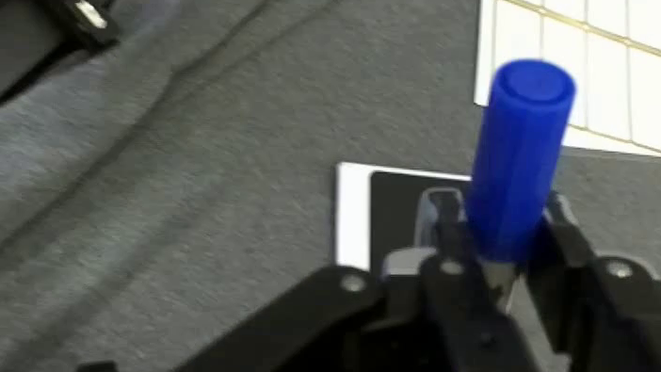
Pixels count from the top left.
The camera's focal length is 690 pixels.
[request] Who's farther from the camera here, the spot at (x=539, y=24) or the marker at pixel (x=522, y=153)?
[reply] the spot at (x=539, y=24)
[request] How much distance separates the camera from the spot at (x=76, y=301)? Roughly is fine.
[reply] 42 centimetres
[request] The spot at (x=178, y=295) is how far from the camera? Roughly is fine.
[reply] 44 centimetres
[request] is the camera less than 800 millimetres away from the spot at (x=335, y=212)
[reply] yes
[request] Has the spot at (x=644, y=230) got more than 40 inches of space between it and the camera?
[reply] no
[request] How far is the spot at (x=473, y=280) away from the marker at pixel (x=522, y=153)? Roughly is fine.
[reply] 3 centimetres
